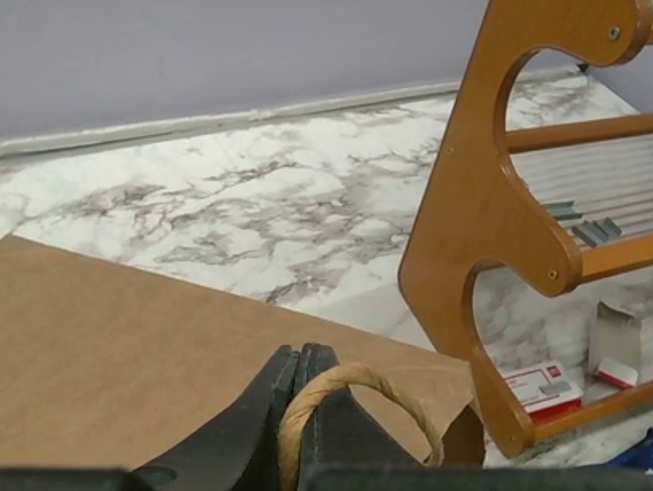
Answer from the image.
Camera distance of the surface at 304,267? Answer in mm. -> 569 mm.
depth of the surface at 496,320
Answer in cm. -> 56 cm.
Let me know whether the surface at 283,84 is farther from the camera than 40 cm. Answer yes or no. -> Yes.
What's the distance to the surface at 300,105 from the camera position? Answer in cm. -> 76 cm.
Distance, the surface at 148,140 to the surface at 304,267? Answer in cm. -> 24 cm.
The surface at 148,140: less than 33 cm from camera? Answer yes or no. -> No.
